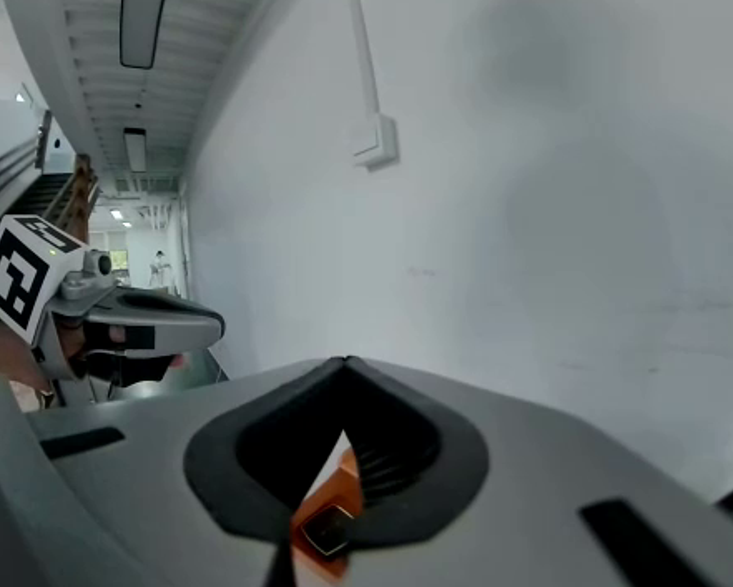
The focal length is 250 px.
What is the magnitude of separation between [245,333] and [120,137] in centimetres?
288.8

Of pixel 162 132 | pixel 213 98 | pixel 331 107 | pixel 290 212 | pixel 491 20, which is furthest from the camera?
pixel 162 132

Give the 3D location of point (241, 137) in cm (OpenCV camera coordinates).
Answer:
(-59.1, -72.2, 95.5)

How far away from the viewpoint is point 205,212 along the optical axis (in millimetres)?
1672

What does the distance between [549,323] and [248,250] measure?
3.632 ft

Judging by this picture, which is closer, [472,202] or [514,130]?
[514,130]

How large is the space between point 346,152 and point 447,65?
0.939 feet

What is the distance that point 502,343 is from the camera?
38.2 cm

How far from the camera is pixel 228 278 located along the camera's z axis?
1395 mm

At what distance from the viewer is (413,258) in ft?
1.53

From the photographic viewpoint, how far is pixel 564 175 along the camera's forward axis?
263 mm

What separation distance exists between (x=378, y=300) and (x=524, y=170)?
36.7cm

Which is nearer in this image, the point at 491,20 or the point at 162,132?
the point at 491,20

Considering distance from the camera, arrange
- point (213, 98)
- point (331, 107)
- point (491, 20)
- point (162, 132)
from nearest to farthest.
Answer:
point (491, 20) < point (331, 107) < point (213, 98) < point (162, 132)

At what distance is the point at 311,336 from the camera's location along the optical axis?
0.79 meters

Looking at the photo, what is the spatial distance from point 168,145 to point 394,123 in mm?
3481

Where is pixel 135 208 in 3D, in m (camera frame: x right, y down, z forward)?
(-4.245, -1.357, 3.376)

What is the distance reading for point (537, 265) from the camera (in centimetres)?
32.1

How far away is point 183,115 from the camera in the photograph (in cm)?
173.1

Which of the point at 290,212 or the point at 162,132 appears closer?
the point at 290,212

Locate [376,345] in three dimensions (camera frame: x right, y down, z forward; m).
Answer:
(0.023, 0.117, 0.580)

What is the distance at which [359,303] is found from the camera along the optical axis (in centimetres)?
59.2

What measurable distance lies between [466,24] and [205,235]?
211.7 cm
